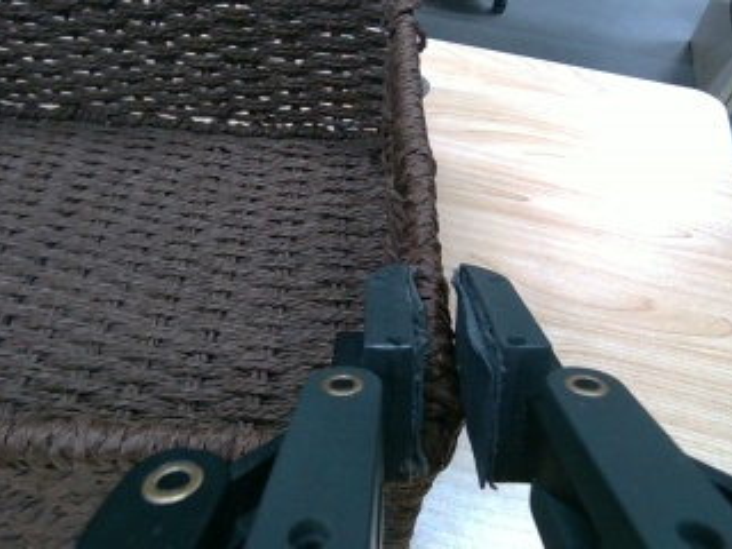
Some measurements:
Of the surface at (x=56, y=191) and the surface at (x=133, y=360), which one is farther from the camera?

surface at (x=56, y=191)

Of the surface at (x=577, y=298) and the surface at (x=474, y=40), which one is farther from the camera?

surface at (x=474, y=40)

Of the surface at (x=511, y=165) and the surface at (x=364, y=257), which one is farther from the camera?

surface at (x=511, y=165)

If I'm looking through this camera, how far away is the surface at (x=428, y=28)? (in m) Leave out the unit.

1.706

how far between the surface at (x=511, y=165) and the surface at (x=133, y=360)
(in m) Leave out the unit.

0.248

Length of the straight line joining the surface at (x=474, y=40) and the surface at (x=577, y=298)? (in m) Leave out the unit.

1.636

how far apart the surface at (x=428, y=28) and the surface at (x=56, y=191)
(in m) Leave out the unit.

1.680

